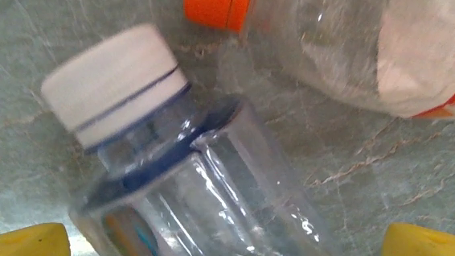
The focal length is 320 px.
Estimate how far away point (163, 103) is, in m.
0.07
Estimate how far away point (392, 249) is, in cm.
8.9
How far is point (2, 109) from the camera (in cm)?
10.5
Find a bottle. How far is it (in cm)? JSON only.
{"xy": [367, 13], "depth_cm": 7.5}
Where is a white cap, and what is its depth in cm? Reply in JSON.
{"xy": [104, 89], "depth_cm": 6.7}
